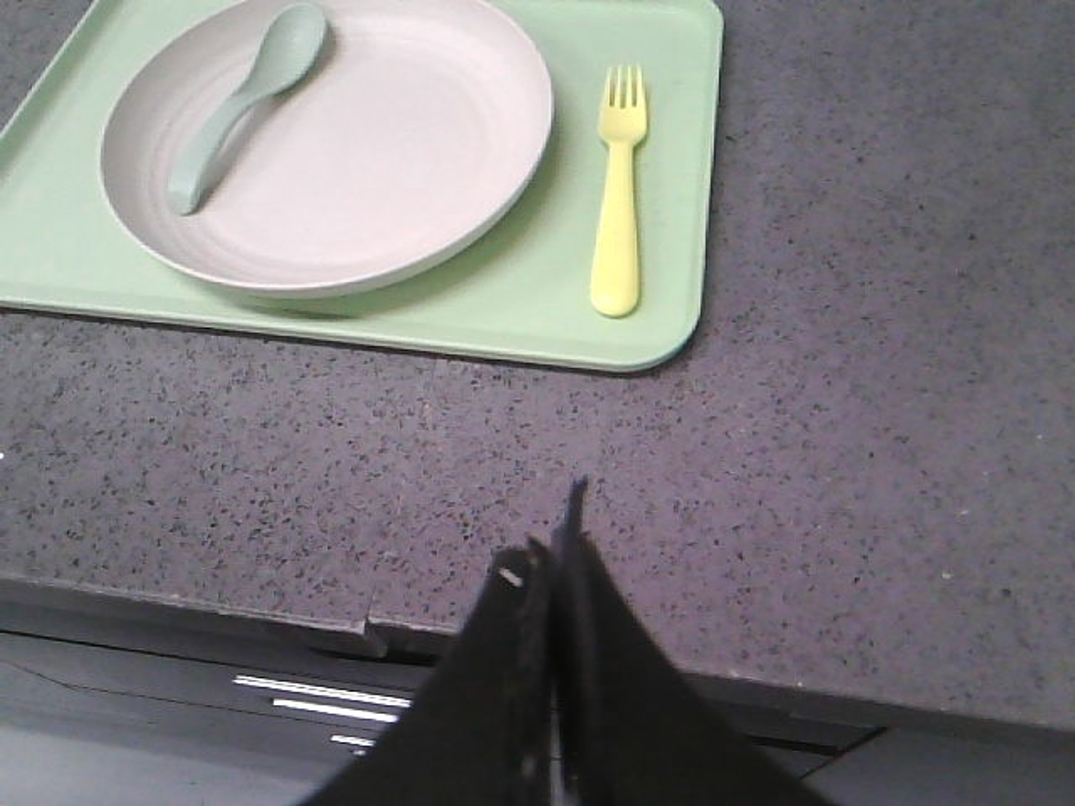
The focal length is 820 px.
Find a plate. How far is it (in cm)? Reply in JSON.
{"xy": [360, 177], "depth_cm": 42.5}
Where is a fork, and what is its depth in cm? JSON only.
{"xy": [622, 121], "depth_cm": 43.1}
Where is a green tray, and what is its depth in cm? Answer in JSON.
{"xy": [509, 298], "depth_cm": 38.2}
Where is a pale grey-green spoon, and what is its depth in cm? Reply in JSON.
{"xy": [293, 41], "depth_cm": 46.3}
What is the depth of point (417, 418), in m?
0.354
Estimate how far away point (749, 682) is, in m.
0.290
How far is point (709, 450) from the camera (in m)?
0.337
